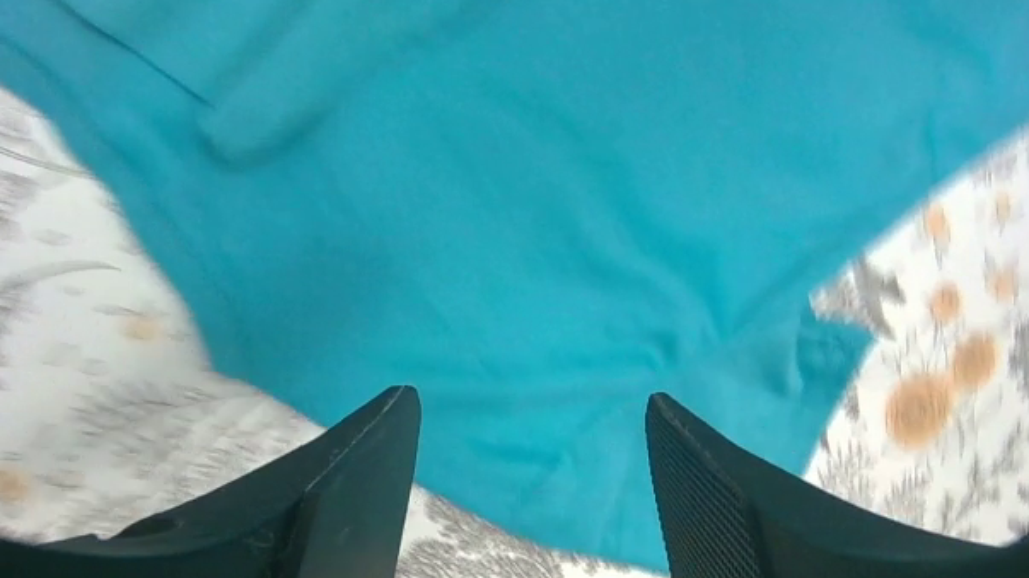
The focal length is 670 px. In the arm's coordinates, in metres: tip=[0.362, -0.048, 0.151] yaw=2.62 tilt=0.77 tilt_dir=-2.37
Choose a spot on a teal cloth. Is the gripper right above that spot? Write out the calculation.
Teal cloth: at (536, 167)
Where the gripper would land: (447, 321)
Error right in the image ≈ 0.037 m
Error up in the image ≈ 0.063 m
Image right, in the arm's axes = (cos(yaw), sin(yaw)) = (cos(2.62), sin(2.62)) = (-0.867, 0.498)
Image up, in the arm's axes = (-sin(yaw), cos(yaw)) = (-0.498, -0.867)
Move = error right · image right + error up · image up = 0.037 · (-0.867, 0.498) + 0.063 · (-0.498, -0.867) = (-0.063, -0.036) m
New position = tip + move = (0.362, -0.048) + (-0.063, -0.036) = (0.299, -0.084) m
Distance to move = √((-0.063)² + (-0.036)²) = 0.073 m
Lined up (within 0.02 m)? 0.073 ≥ 0.02, so no
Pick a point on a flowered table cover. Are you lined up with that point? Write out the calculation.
Flowered table cover: at (961, 428)
Where the gripper would land: (447, 321)
Error right in the image ≈ 0.276 m
Error up in the image ≈ -0.066 m
Image right, in the arm's axes = (cos(yaw), sin(yaw)) = (cos(2.62), sin(2.62)) = (-0.867, 0.498)
Image up, in the arm's axes = (-sin(yaw), cos(yaw)) = (-0.498, -0.867)
Move = error right · image right + error up · image up = 0.276 · (-0.867, 0.498) + (-0.066) · (-0.498, -0.867) = (-0.206, 0.195) m
New position = tip + move = (0.362, -0.048) + (-0.206, 0.195) = (0.156, 0.147) m
Distance to move = √((-0.206)² + 0.195²) = 0.284 m
Lined up (within 0.02 m)? 0.284 ≥ 0.02, so no
